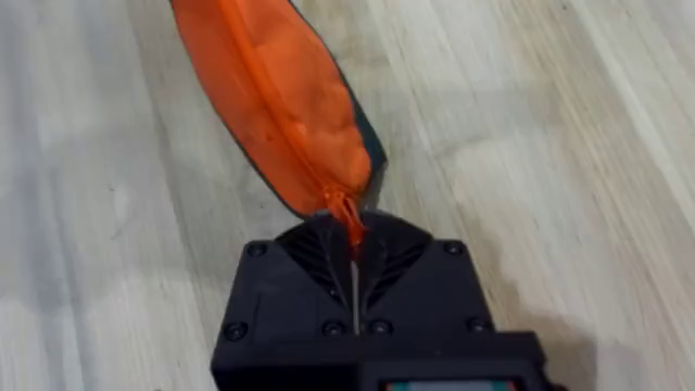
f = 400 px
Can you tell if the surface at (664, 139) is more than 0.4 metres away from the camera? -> no
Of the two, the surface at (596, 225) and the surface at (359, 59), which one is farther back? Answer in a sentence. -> Of the pair the surface at (596, 225) and the surface at (359, 59), the one farther out is the surface at (359, 59).
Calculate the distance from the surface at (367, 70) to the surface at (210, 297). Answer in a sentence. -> The straight-line distance between the surface at (367, 70) and the surface at (210, 297) is 0.196 metres.
